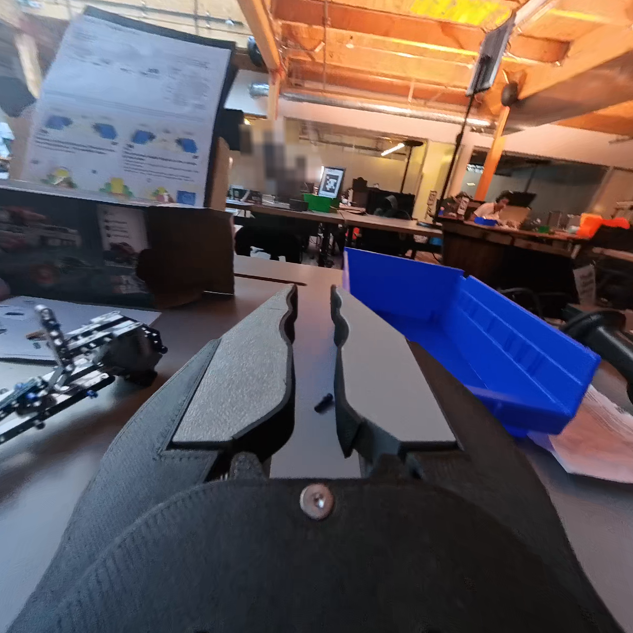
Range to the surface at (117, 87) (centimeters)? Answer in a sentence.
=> The distance from the camera to the surface at (117, 87) is 48.1 centimeters.
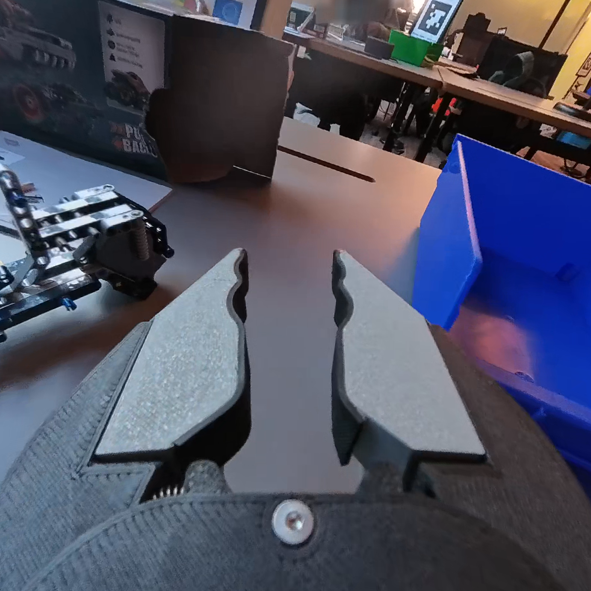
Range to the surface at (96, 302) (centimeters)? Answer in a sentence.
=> The distance from the camera to the surface at (96, 302) is 22.1 centimeters.
